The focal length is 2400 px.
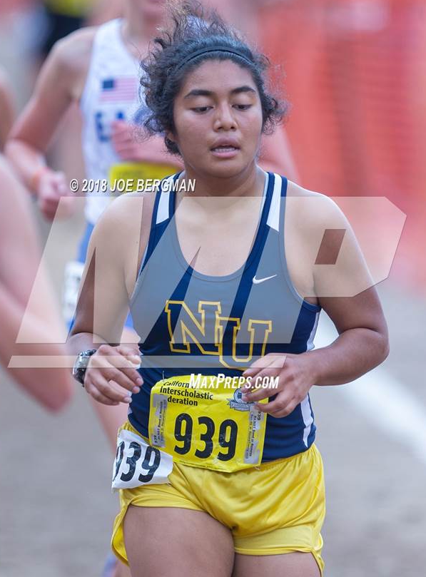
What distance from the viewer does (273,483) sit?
17.0 feet

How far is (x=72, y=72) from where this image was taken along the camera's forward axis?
8727mm

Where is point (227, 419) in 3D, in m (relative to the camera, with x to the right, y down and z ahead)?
(0.03, 0.28, 5.10)

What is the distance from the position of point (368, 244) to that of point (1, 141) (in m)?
6.15

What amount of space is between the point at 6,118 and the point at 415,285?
7469mm

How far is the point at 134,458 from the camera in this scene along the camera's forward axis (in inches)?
209

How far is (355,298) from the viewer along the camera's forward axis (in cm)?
518

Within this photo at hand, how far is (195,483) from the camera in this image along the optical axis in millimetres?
5136

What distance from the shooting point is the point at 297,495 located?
17.3 feet

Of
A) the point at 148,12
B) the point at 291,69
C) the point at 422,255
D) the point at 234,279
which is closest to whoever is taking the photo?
the point at 234,279

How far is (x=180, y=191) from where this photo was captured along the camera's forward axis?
544cm

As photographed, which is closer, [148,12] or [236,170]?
[236,170]

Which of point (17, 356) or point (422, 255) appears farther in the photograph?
point (422, 255)

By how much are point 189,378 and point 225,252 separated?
0.29 metres

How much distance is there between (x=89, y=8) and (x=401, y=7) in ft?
15.3

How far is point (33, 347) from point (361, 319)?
3.28ft

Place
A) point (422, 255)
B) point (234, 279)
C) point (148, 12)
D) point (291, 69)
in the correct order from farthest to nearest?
point (291, 69) → point (422, 255) → point (148, 12) → point (234, 279)

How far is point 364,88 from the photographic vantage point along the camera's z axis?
19.6 m

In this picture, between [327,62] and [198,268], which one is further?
[327,62]

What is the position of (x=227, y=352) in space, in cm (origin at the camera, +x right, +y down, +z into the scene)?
(3, 14, 510)

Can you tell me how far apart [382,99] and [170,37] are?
13587 mm

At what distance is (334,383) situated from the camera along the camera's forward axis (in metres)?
5.16

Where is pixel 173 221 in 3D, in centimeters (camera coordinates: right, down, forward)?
(-9, -15, 528)
